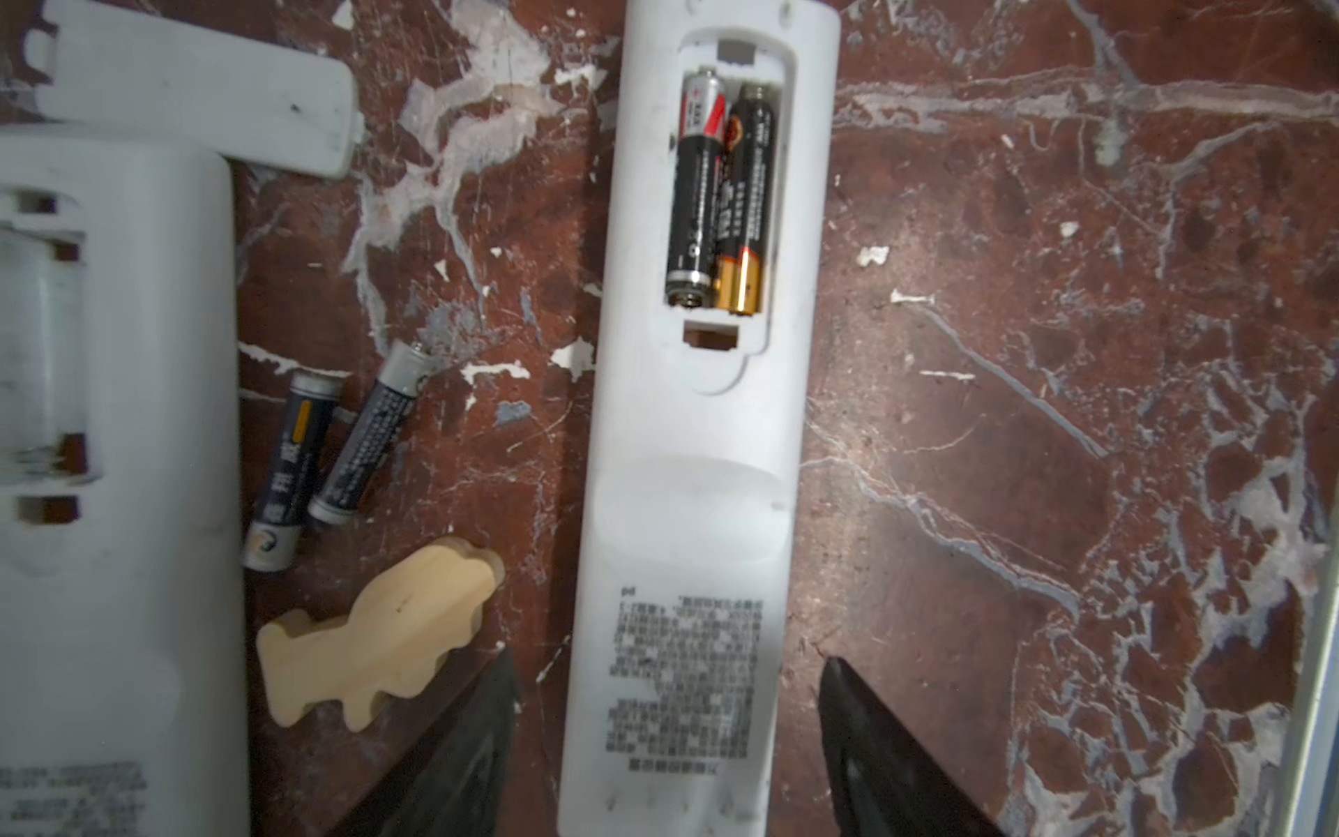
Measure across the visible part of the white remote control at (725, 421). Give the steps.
True size ≈ 4.6 cm
Edges: (592, 409), (802, 428)
Size in the image = √((802 - 592)² + (428 - 409)²) = 211 px
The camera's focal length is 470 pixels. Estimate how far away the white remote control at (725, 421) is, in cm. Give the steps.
Depth = focal length · true size / size in the image = 470 · 4.6 / 211 = 10.2 cm
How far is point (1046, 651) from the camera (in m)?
0.130
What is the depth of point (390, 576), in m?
0.109
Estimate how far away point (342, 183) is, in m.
0.114
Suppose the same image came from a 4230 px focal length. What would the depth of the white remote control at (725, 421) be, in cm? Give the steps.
Depth = focal length · true size / size in the image = 4230 · 4.6 / 211 = 92.2 cm
